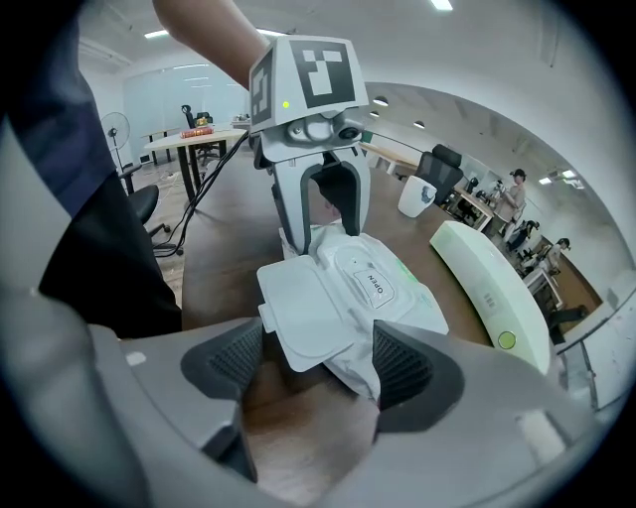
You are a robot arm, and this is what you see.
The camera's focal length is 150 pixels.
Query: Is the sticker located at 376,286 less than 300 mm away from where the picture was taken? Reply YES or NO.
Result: YES
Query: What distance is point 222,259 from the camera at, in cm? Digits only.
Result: 16.8
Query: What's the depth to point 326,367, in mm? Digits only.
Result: 112
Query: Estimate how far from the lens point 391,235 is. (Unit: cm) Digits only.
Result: 27.9
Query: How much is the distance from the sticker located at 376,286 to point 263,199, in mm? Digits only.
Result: 255
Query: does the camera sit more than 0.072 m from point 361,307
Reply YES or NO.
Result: YES
